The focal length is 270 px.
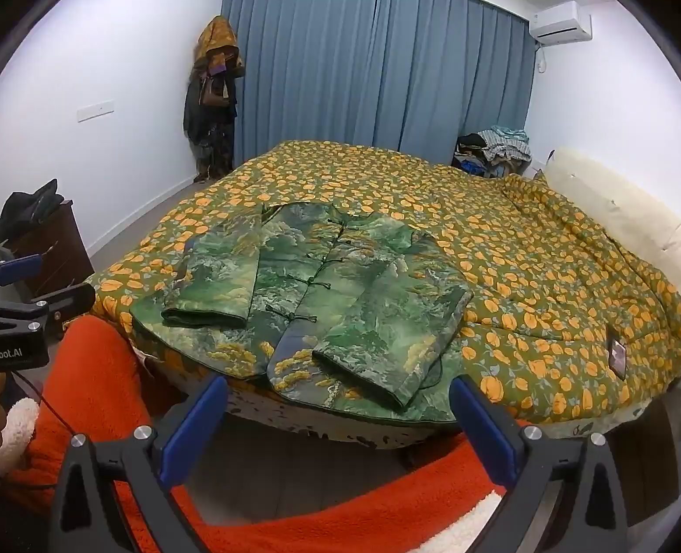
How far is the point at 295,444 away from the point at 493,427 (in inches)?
34.31

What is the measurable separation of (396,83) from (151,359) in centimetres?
274.1

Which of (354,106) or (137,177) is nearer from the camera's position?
(137,177)

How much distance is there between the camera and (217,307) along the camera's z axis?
396mm

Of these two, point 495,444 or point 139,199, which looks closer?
point 495,444

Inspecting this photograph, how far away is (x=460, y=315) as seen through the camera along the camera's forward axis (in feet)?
1.43

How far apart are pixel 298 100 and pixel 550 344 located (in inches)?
108.12

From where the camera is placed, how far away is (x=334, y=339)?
38.1 cm

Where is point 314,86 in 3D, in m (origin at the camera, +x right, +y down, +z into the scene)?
(-0.243, -1.856, 2.137)

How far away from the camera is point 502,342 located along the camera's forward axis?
1.460ft

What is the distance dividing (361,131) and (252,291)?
95.96 inches

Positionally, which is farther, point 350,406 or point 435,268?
point 435,268

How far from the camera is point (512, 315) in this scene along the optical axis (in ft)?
1.71

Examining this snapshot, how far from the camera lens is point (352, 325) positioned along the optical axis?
0.41 meters

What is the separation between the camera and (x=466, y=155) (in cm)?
226.6

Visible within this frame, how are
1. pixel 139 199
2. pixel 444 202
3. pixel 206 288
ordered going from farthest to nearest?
1. pixel 139 199
2. pixel 444 202
3. pixel 206 288

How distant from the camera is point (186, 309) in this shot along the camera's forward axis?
1.259ft

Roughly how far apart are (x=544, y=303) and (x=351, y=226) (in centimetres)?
58.2

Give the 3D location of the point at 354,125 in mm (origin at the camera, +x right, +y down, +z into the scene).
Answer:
(143, -1484, 2342)

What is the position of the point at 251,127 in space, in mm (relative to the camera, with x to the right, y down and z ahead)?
(-938, -1608, 2437)

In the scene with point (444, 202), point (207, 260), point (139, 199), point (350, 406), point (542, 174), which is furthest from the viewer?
point (139, 199)

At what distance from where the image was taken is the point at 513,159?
6.749ft

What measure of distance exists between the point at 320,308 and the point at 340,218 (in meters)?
0.38
